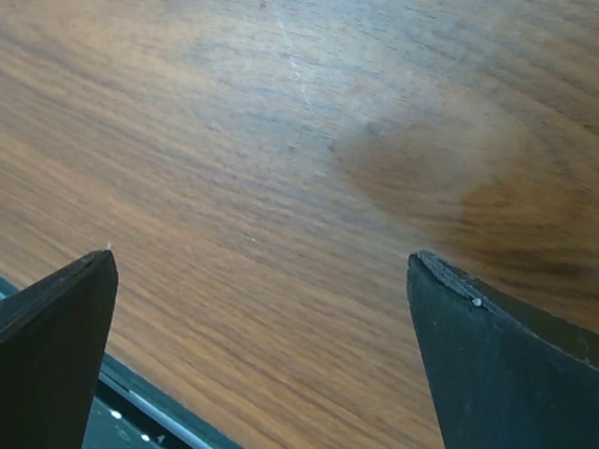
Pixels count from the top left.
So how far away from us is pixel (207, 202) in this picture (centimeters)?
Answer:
22.6 centimeters.
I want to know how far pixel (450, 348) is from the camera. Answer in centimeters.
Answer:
11.8 centimeters.
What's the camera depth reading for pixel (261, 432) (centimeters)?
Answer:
26.0 centimeters.
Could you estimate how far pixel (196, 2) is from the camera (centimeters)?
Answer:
19.4 centimeters.
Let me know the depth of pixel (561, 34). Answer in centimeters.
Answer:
14.3 centimeters.
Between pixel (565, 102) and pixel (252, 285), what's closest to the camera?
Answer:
Pixel (565, 102).
